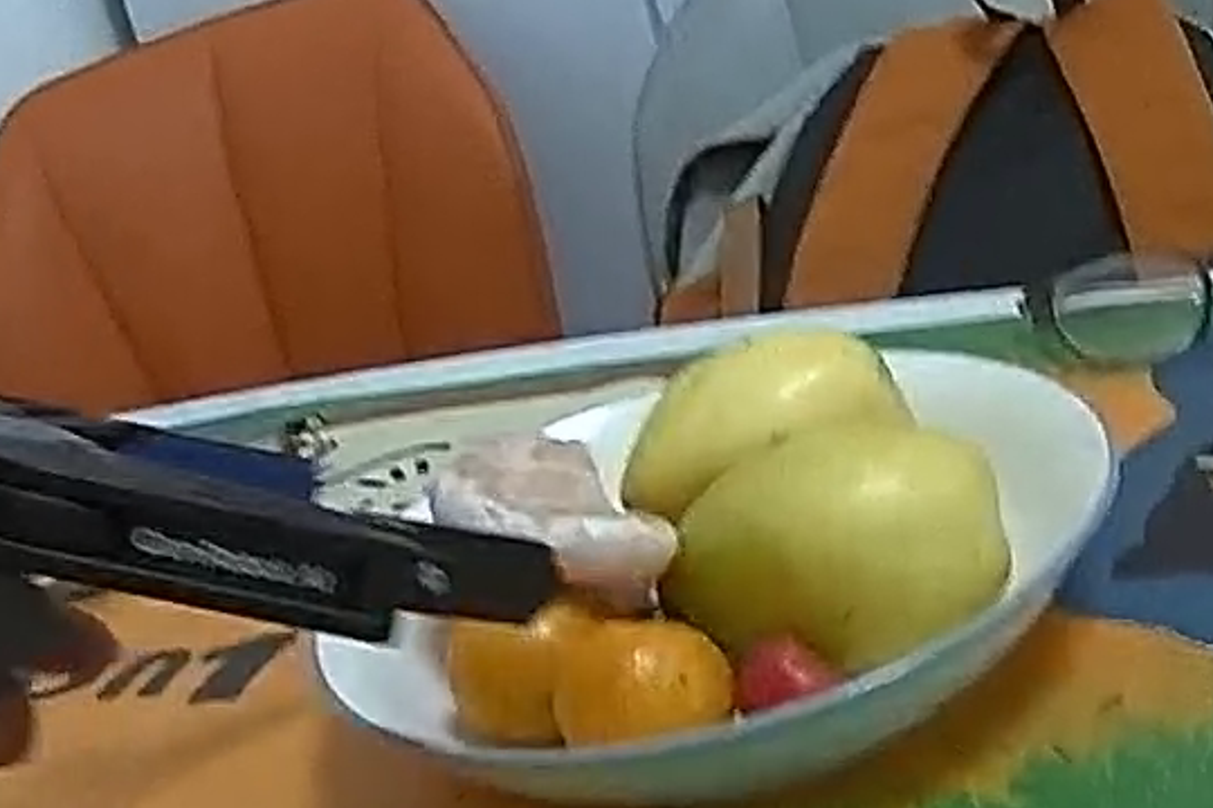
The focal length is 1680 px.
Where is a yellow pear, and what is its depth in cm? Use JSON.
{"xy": [859, 544], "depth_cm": 36.6}
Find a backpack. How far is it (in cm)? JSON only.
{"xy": [996, 149], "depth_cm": 86.7}
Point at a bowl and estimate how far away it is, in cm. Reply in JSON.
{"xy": [1045, 443], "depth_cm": 42.1}
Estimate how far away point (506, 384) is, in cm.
69.0
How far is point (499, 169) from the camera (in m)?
1.201
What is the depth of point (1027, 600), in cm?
35.2
